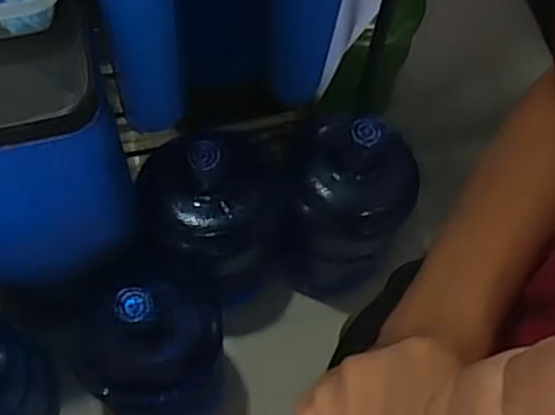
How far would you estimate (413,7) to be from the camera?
135.2 cm

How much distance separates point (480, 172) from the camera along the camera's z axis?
0.396 meters

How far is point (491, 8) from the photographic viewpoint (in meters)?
1.663

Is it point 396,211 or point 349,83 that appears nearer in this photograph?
point 396,211

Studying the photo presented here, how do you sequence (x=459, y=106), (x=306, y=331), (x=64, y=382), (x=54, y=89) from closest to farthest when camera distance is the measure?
(x=54, y=89) < (x=64, y=382) < (x=306, y=331) < (x=459, y=106)

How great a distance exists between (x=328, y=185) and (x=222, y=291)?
29.7 cm

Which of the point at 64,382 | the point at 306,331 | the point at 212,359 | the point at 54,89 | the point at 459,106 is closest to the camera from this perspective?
the point at 54,89

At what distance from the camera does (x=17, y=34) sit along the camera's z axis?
2.420 ft

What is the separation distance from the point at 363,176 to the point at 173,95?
44.8 cm

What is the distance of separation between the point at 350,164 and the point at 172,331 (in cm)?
42.6

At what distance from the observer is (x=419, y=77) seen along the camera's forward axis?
62.14 inches

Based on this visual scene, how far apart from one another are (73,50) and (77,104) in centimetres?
7.7

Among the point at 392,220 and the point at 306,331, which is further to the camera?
the point at 306,331

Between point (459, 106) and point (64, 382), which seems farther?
point (459, 106)

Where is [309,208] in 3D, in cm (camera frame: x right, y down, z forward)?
(5.6, 0.2, 116.5)

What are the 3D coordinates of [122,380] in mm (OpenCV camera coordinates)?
(-246, 274, 1005)

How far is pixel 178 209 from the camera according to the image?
112.0 cm

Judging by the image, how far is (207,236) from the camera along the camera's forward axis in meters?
1.133

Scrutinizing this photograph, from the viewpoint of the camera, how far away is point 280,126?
5.292 feet

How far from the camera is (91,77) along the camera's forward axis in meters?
0.744

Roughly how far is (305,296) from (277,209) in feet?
1.348

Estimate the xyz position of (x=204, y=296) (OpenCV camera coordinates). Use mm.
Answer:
(-142, 172, 1241)

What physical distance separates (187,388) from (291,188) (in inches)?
15.64
